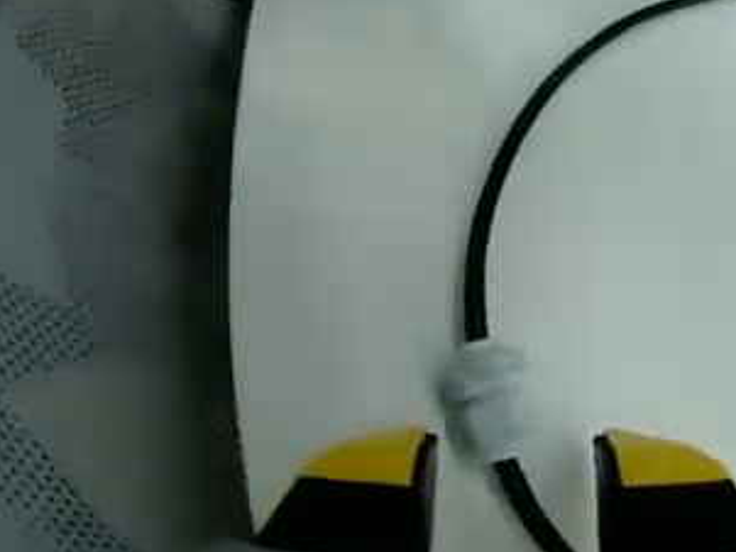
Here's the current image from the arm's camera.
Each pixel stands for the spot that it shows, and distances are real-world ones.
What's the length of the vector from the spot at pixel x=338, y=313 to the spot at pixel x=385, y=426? 3.9 centimetres or so.
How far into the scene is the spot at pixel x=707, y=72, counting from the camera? Depth: 17.7 centimetres.
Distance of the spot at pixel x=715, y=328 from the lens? Close to 13.5 centimetres.
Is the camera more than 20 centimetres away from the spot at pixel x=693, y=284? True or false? False.
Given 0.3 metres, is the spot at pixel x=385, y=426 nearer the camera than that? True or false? True.
